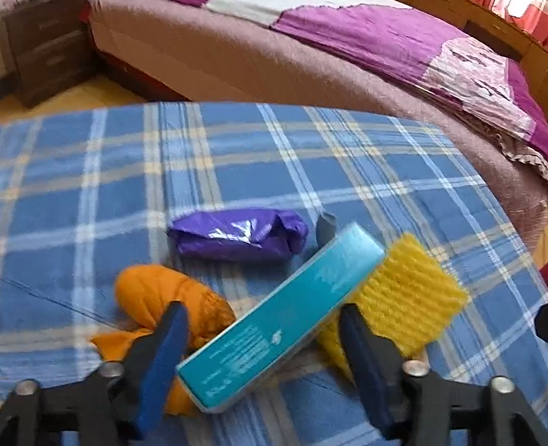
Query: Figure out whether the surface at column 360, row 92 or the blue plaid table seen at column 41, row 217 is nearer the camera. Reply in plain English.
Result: The nearer one is the blue plaid table seen at column 41, row 217.
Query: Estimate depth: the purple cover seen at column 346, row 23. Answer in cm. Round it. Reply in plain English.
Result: Somewhere near 71 cm.
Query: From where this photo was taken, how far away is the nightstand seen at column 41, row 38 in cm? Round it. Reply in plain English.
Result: It's roughly 90 cm from the lens.
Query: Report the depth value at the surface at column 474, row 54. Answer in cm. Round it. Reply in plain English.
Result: I'd say 100 cm.
